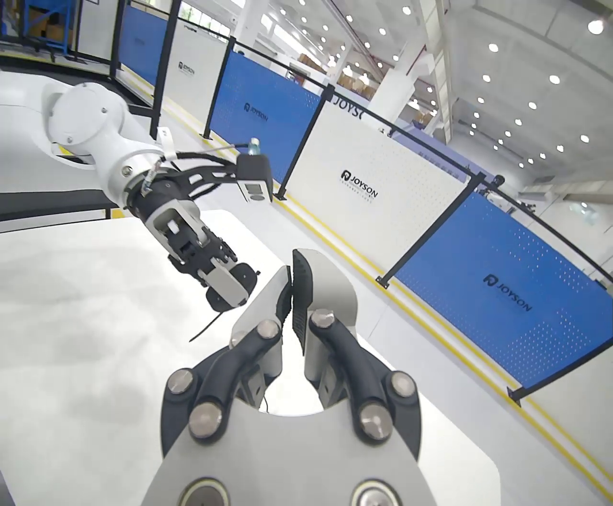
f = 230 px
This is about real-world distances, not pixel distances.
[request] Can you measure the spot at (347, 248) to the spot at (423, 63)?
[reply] Straight line: 3.36 meters.
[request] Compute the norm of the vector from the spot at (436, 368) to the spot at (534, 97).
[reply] The distance is about 4.26 meters.
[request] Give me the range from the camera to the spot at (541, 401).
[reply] Depth: 1.36 meters.
